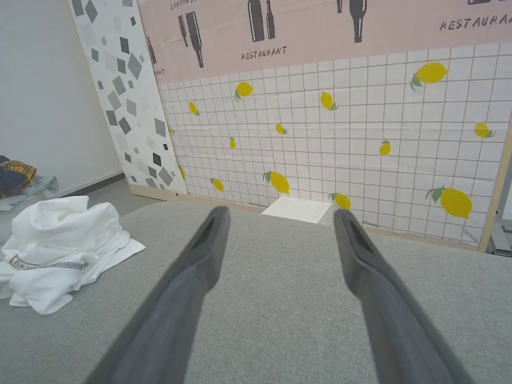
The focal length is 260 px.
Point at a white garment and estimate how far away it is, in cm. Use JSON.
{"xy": [69, 241], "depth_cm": 34.1}
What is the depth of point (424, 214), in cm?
81.5
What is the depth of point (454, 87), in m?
0.65
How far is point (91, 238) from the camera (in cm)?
36.7
